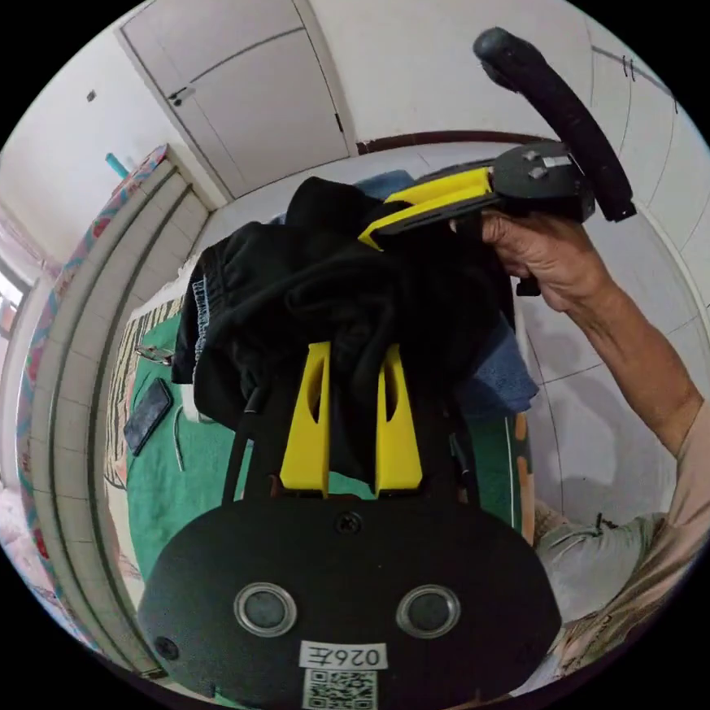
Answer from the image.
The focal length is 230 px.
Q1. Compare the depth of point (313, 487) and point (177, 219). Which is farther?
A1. Point (177, 219)

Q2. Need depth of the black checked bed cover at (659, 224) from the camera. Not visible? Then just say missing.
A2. missing

